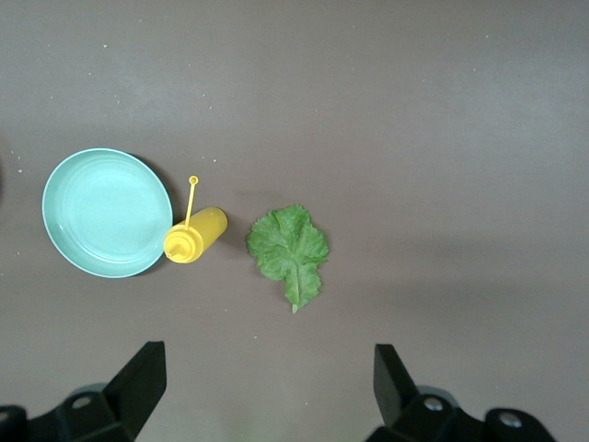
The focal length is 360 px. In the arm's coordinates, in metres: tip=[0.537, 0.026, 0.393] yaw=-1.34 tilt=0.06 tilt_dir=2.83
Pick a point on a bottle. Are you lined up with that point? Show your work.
Bottle: pixel (195, 236)
Going straight down, the gripper lands at: (294, 220)
Offset right in the picture ≈ -0.112 m
Offset up in the picture ≈ 0.004 m
Picture right, in the arm's axes = (cos(yaw), sin(yaw)) = (cos(-1.34), sin(-1.34)) = (0.229, -0.973)
Picture up, in the arm's axes = (-sin(yaw), cos(yaw)) = (0.973, 0.229)
Move = offset right · picture right + offset up · picture up = -0.112 · (0.229, -0.973) + 0.004 · (0.973, 0.229) = (-0.022, 0.110) m
Target = tip + move = (0.537, 0.026) + (-0.022, 0.110) = (0.515, 0.136) m
Length of the move = √((-0.022)² + 0.110²) = 0.112 m
Lined up (within 0.02 m)? 0.112 ≥ 0.02, so no
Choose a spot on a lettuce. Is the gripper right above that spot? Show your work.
Lettuce: pixel (290, 250)
Going straight down, the gripper lands at: (294, 220)
Offset right in the picture ≈ -0.008 m
Offset up in the picture ≈ -0.046 m
Picture right, in the arm's axes = (cos(yaw), sin(yaw)) = (cos(-1.34), sin(-1.34)) = (0.229, -0.973)
Picture up, in the arm's axes = (-sin(yaw), cos(yaw)) = (0.973, 0.229)
Move = offset right · picture right + offset up · picture up = -0.008 · (0.229, -0.973) + (-0.046) · (0.973, 0.229) = (-0.047, -0.003) m
Target = tip + move = (0.537, 0.026) + (-0.047, -0.003) = (0.490, 0.023) m
Length of the move = √((-0.047)² + (-0.003)²) = 0.047 m
Lined up (within 0.02 m)? 0.047 ≥ 0.02, so no
